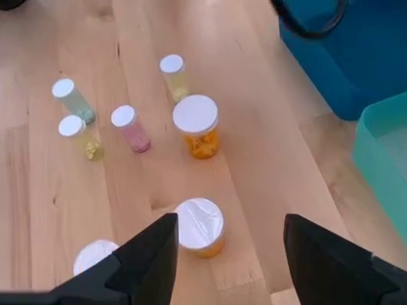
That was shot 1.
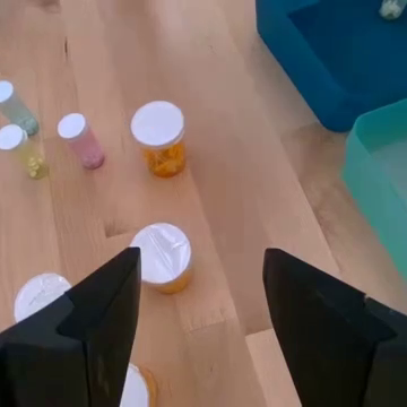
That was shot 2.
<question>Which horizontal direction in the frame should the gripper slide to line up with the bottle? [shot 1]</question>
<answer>left</answer>
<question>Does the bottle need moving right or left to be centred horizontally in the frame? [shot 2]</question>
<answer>right</answer>
